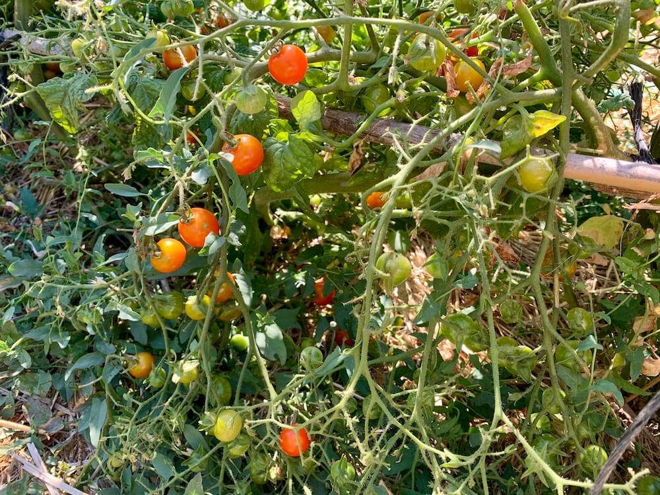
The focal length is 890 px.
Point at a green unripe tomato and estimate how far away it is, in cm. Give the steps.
Pixel: (464, 332)
Edges: (444, 319), (487, 346)
Size in pixels = √((487 − 444)² + (346 − 319)²) = 51 px
Actual size ≈ 3.2 cm
Distance = focal length × actual size / size in pixels = 890 × 3.2 / 51 = 55.8 cm
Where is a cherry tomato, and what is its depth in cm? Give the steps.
Pixel: (245, 154)
Edges: (242, 134), (248, 173)
Size in pixels = √((248 − 242)² + (173 − 134)²) = 39 px
Actual size ≈ 2.5 cm
Distance = focal length × actual size / size in pixels = 890 × 2.5 / 39 = 57.1 cm
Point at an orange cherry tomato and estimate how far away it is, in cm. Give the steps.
Pixel: (198, 227)
Edges: (183, 239), (213, 214)
Size in pixels = √((213 − 183)² + (239 − 214)²) = 39 px
Actual size ≈ 2.6 cm
Distance = focal length × actual size / size in pixels = 890 × 2.6 / 39 = 59.3 cm
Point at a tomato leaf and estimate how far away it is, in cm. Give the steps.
Pixel: (67, 98)
Edges: (54, 119), (82, 73)
Size in pixels = √((82 − 54)² + (119 − 73)²) = 54 px
Actual size ≈ 4.0 cm
Distance = focal length × actual size / size in pixels = 890 × 4.0 / 54 = 65.9 cm
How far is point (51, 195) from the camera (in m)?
0.866
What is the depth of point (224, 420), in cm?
57.9
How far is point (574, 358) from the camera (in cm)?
55.8
